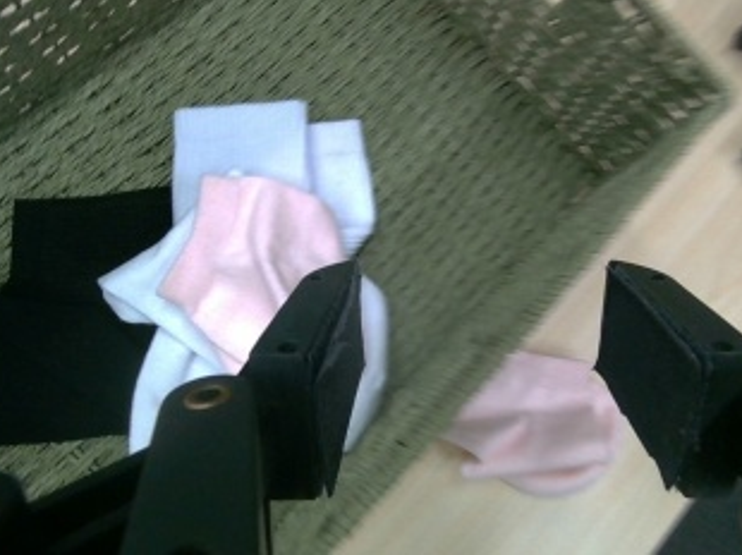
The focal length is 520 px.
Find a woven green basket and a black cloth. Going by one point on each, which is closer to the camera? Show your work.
Woven green basket: at (530, 104), depth: about 33.0 cm
Black cloth: at (32, 350), depth: about 24.0 cm
Depths: 24.0 < 33.0
Closer to the camera: black cloth
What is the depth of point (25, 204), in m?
0.256
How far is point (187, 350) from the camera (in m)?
0.250
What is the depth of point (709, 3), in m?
0.374
